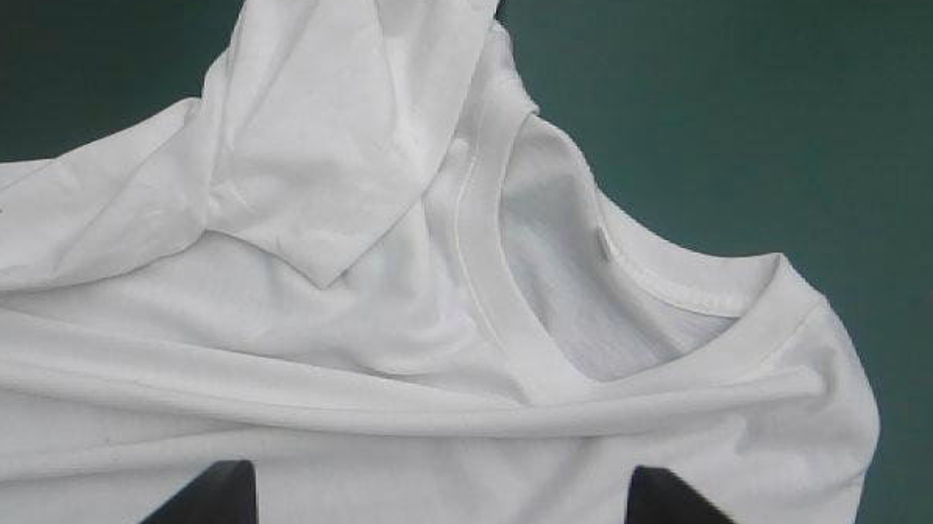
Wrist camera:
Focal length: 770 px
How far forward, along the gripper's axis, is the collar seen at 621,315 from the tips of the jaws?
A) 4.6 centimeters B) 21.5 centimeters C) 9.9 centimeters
B) 21.5 centimeters
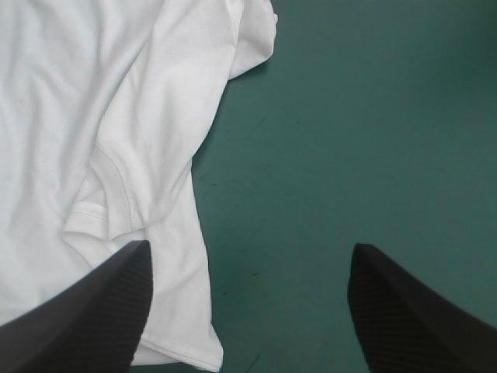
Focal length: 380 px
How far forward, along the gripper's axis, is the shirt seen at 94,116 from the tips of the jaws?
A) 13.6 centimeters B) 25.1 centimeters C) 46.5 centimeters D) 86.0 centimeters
B) 25.1 centimeters
